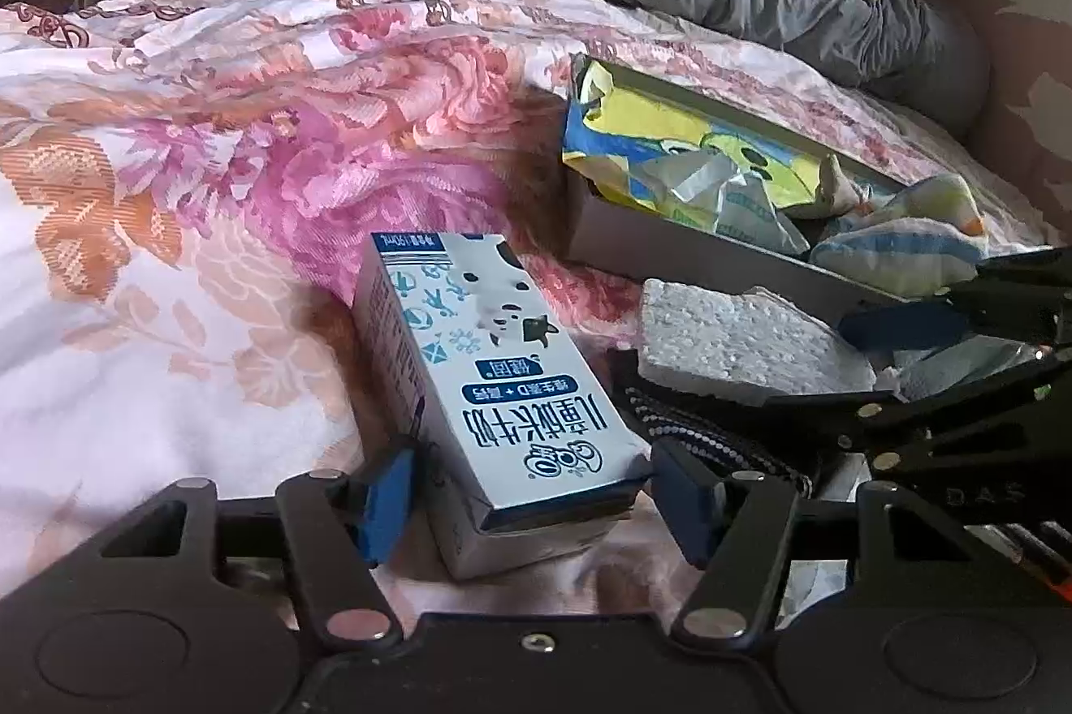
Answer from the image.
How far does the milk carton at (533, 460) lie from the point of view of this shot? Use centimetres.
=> 15 centimetres
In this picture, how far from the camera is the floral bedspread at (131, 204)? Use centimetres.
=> 15 centimetres
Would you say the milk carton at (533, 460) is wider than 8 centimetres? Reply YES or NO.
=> NO
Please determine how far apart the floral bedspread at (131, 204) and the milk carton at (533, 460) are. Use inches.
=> 5 inches
